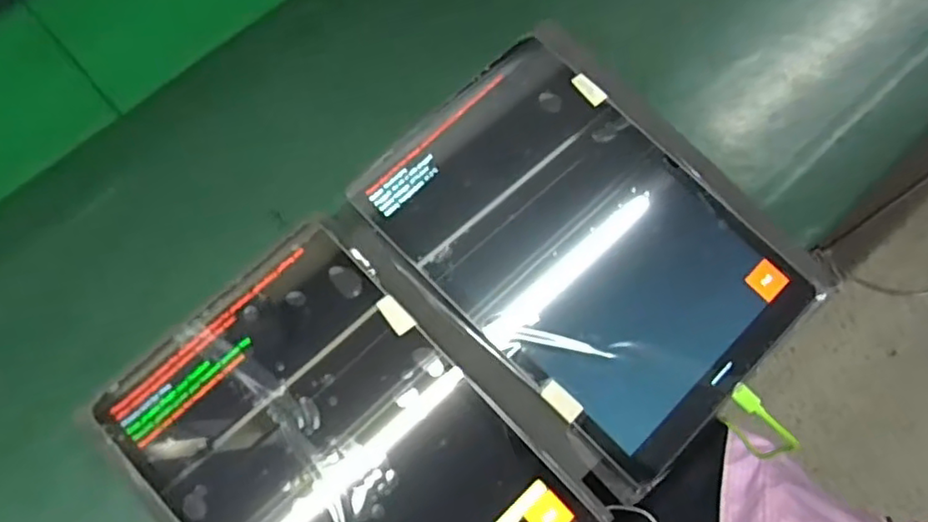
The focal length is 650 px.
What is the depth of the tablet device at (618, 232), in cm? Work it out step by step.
Edge pixels: (429, 114), (724, 405)
Real size ~ 26.2 cm
Size in the image = sqrt((724 - 429)**2 + (405 - 114)**2) = 414 px
Depth = focal length * real size / size in the image = 650 * 26.2 / 414 = 41.1 cm
